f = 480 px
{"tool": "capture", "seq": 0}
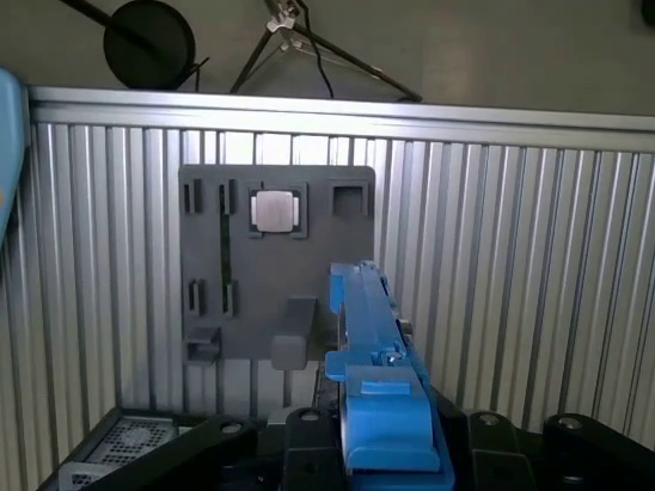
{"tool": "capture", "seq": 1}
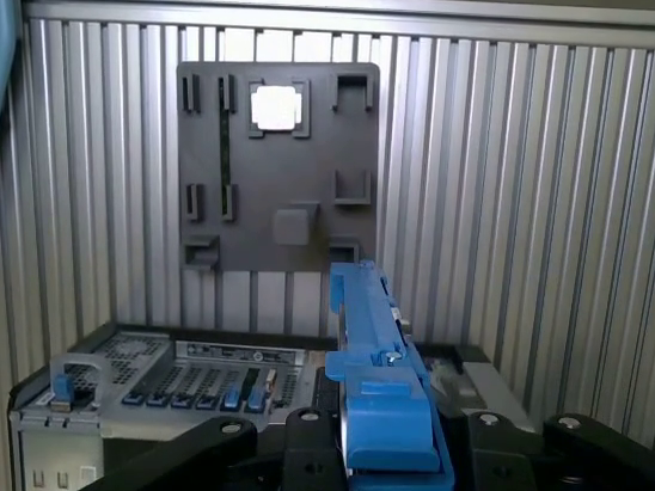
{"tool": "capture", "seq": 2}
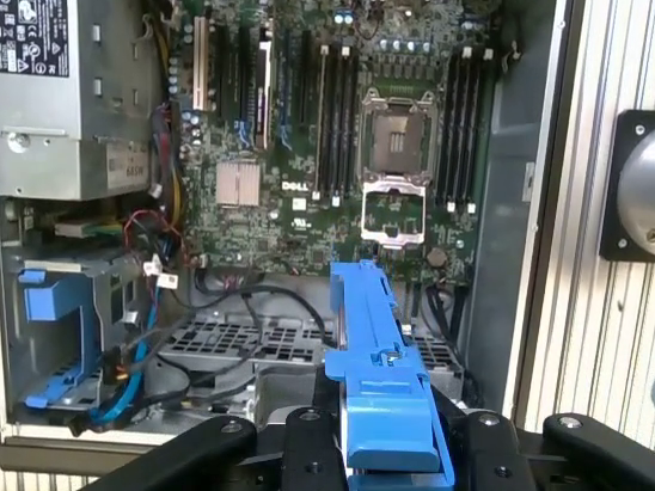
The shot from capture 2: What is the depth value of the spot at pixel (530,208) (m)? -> ~0.344 metres
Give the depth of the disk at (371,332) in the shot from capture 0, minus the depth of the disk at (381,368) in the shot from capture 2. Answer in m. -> 0.026 metres
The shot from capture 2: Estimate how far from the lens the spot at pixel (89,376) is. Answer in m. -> ~0.432 metres
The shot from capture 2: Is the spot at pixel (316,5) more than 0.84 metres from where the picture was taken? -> No
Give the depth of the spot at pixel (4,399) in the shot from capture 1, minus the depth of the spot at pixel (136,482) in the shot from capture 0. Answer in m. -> 0.460 metres
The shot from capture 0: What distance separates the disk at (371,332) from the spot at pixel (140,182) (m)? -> ~0.412 metres
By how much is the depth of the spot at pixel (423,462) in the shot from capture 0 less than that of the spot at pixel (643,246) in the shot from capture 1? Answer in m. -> 0.399 metres
